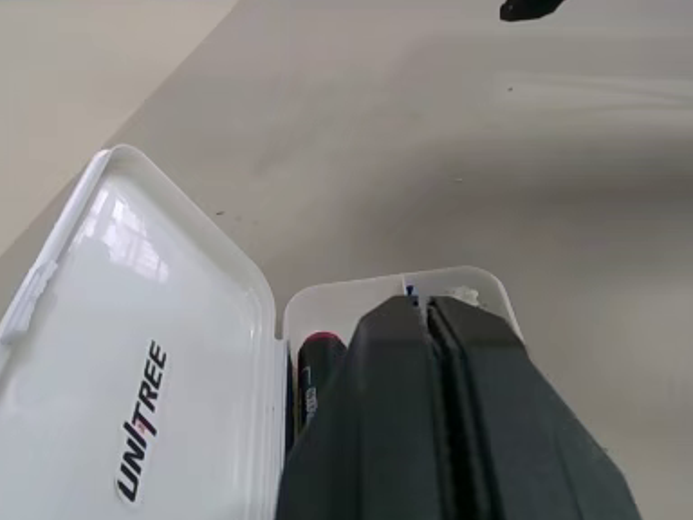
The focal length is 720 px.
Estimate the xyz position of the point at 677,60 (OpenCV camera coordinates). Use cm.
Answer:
(22.2, -13.4, 46.9)

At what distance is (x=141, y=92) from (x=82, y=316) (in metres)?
0.37

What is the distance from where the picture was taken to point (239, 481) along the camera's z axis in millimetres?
212

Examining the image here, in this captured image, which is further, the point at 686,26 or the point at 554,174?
the point at 686,26

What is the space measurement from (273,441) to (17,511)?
0.10m

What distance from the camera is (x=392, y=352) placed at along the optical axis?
0.248 ft

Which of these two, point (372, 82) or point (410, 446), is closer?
point (410, 446)

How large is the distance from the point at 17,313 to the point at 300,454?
0.367 ft

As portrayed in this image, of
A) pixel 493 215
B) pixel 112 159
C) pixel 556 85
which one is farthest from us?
pixel 556 85

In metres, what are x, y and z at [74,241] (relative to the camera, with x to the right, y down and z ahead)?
(-0.070, -0.005, 0.188)

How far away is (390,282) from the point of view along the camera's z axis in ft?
0.99

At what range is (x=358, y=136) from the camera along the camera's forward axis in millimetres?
420

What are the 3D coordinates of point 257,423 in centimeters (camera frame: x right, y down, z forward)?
(-2.9, 5.4, 23.3)

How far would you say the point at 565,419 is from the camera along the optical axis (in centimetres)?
6.8

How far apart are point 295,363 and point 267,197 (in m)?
0.13

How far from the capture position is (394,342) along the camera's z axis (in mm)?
77

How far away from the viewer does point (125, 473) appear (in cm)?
17.1

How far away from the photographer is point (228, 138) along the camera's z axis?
0.44 metres

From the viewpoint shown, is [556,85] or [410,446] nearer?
[410,446]

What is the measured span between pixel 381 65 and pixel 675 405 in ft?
1.13

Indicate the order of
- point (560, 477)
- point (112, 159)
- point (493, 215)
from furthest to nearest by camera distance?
point (493, 215) > point (112, 159) > point (560, 477)

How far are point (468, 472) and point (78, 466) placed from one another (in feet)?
0.40

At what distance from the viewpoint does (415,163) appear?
388 millimetres
